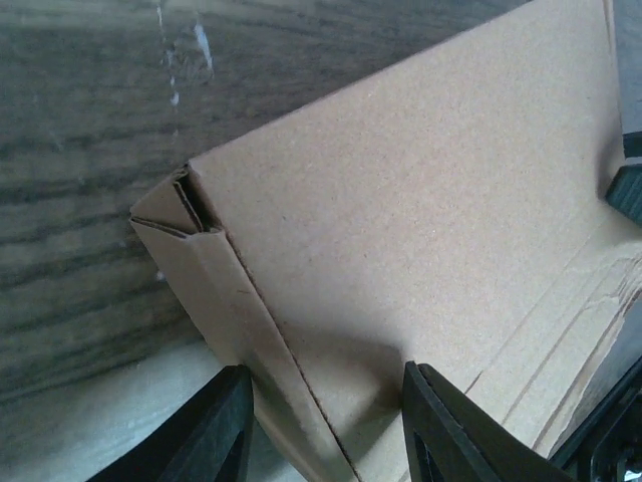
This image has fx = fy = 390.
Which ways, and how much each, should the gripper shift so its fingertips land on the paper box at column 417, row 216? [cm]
Right by 2.2 centimeters / up by 3.7 centimeters / forward by 1.8 centimeters
